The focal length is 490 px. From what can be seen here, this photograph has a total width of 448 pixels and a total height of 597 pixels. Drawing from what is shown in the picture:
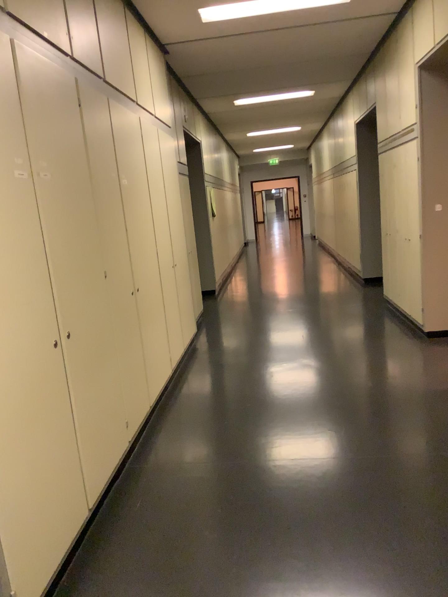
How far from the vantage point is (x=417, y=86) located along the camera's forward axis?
420 cm

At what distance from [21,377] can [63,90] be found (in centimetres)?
138

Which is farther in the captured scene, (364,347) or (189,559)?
(364,347)

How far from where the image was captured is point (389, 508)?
7.34ft

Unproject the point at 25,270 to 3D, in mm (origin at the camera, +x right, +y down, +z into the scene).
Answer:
(-729, -79, 1825)

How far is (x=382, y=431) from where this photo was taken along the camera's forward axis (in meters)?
2.94

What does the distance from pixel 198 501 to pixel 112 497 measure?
18.0 inches

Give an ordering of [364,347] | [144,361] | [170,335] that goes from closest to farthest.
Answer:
1. [144,361]
2. [170,335]
3. [364,347]

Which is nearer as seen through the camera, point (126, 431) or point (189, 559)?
point (189, 559)

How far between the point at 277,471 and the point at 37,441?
1.34 metres

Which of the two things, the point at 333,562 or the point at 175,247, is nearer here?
the point at 333,562

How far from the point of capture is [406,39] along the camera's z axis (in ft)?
14.5

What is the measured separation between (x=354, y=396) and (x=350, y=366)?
625 millimetres

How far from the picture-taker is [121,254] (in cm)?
297

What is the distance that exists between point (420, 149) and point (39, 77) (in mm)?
3281

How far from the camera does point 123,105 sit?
132 inches

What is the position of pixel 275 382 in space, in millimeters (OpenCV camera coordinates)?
(415, 718, 3914)

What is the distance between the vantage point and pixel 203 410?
3527 millimetres

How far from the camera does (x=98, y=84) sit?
2.84m

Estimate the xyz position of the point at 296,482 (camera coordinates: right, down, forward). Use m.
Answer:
(0.37, 0.97, 2.51)

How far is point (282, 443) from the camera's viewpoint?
9.65 feet

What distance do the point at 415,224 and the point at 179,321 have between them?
233 centimetres

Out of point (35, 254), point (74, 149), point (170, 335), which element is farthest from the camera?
point (170, 335)
